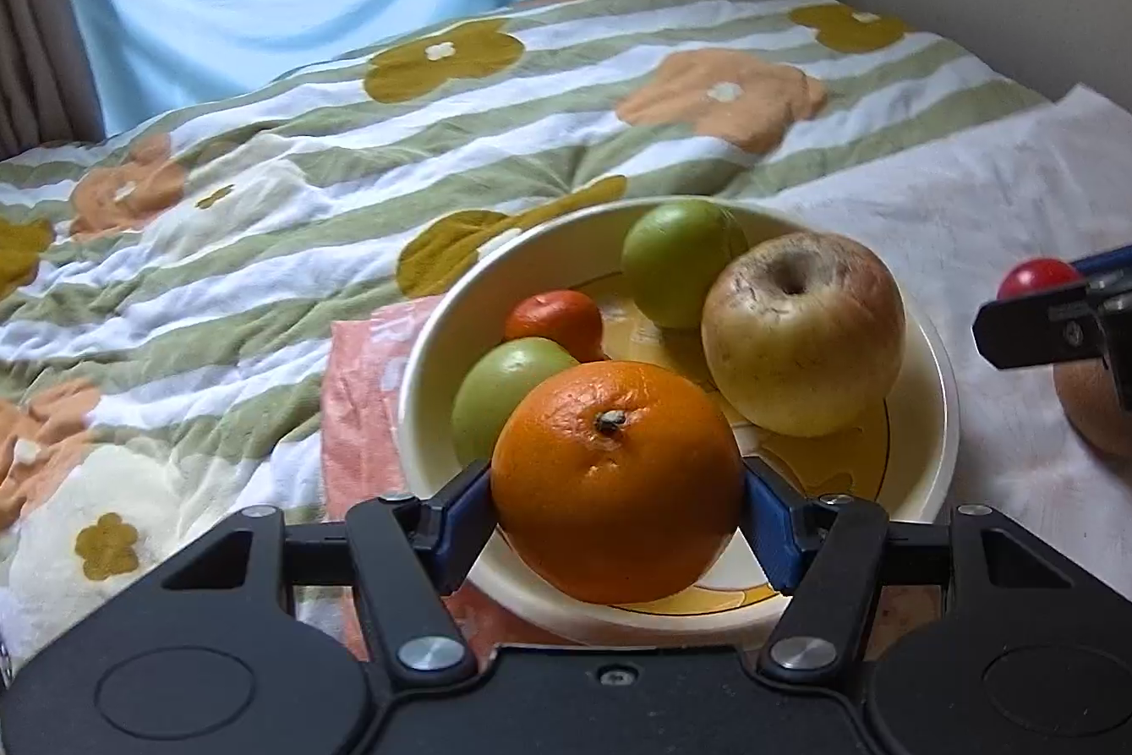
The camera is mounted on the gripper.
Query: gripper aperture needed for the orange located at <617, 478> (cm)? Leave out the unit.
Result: 5
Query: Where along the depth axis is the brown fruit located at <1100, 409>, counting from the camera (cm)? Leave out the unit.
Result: 20
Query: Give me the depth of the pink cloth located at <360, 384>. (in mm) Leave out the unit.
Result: 261
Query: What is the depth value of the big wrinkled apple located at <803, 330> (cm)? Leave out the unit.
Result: 19
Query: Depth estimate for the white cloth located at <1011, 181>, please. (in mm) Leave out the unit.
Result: 349
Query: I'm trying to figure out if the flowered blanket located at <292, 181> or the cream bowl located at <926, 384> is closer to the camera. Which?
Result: cream bowl
